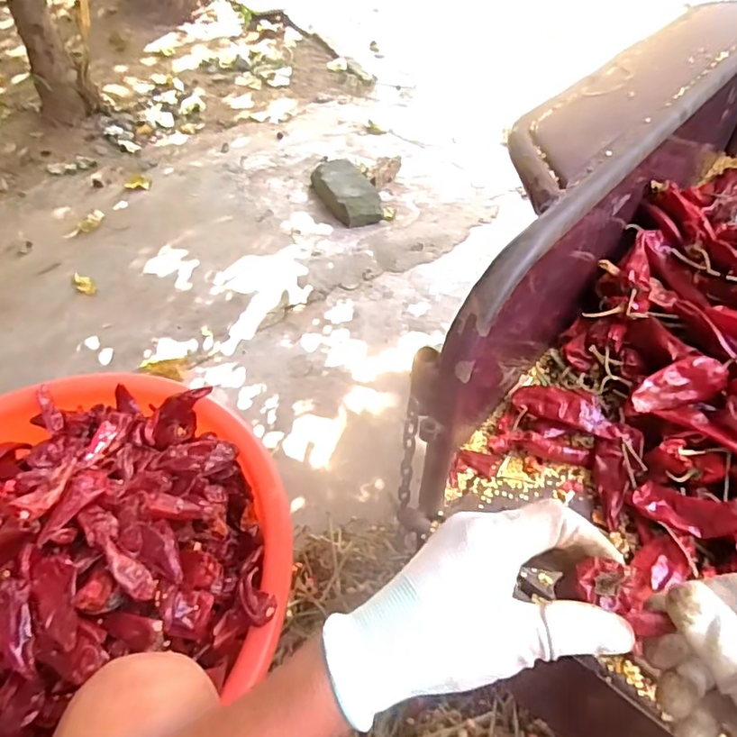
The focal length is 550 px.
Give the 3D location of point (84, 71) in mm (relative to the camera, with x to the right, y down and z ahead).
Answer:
(-796, -832, 1539)

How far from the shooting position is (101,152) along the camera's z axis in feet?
4.982

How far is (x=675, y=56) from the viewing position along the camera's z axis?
0.515 m

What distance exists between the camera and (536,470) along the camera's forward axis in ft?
1.556

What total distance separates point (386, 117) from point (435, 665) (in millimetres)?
1708

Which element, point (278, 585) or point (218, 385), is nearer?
point (278, 585)

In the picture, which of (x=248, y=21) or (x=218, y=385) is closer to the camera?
(x=218, y=385)

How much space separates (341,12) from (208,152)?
3.511 ft

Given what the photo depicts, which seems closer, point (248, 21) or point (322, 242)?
point (322, 242)

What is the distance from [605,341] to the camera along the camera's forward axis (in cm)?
50.6

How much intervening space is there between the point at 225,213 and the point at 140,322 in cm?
36.4

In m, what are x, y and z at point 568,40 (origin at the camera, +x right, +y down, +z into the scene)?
(0.758, -1.243, 2.084)

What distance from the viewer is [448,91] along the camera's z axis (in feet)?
6.052

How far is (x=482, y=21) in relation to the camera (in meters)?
2.260

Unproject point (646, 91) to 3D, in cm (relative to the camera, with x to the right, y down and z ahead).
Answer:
(23.4, -23.4, 46.3)

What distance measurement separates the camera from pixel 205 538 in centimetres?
63.0

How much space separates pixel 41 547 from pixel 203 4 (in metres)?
2.203

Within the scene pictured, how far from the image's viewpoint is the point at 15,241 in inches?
51.74

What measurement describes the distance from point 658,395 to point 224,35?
7.175 feet

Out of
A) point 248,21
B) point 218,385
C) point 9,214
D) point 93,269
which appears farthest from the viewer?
point 248,21

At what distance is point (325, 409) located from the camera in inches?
40.37

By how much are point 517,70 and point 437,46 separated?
0.332 meters

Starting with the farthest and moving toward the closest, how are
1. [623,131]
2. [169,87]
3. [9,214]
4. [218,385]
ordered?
[169,87]
[9,214]
[218,385]
[623,131]
